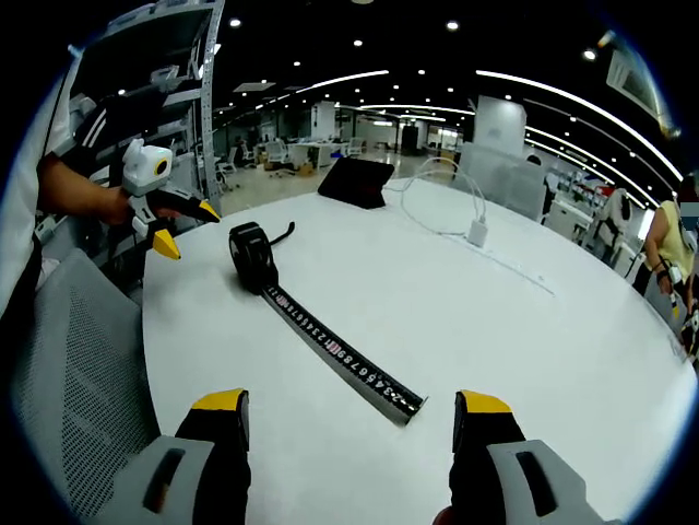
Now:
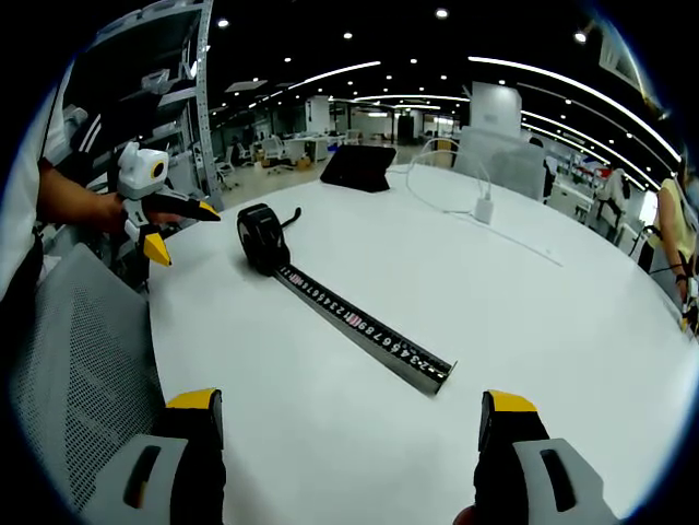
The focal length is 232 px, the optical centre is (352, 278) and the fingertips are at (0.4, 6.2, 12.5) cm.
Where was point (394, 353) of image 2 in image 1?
[369, 384]
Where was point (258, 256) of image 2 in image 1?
[247, 275]
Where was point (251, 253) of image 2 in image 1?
[241, 270]
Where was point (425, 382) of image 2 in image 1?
[396, 413]
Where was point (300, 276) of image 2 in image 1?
[287, 298]
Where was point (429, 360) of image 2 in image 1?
[402, 393]
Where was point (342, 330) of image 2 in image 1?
[322, 356]
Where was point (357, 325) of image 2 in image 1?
[336, 353]
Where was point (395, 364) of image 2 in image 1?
[370, 394]
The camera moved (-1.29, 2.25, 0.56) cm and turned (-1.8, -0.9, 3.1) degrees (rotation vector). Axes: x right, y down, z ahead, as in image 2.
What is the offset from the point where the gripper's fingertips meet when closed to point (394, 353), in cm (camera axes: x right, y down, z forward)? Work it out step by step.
In image 1: (369, 384)
Lens distortion: too large to triangulate
Estimated depth ≈ 18.4 cm
Right of the camera ≈ 3.5 cm
Down from the camera ≈ 6.3 cm
Offset = (right, down, depth) - fingertips = (3.5, 6.3, 18.4) - (0.4, 6.2, 12.5) = (3.1, 0.1, 5.9) cm
Between the fingers? no
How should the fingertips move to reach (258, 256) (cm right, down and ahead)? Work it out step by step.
In image 1: (247, 275)
Lens distortion: too large to triangulate
Estimated depth ≈ 29.1 cm
Right of the camera ≈ -12.6 cm
Down from the camera ≈ -3.0 cm
Offset = (right, down, depth) - fingertips = (-12.6, -3.0, 29.1) - (0.4, 6.2, 12.5) = (-13.0, -9.2, 16.6) cm
Between the fingers? no
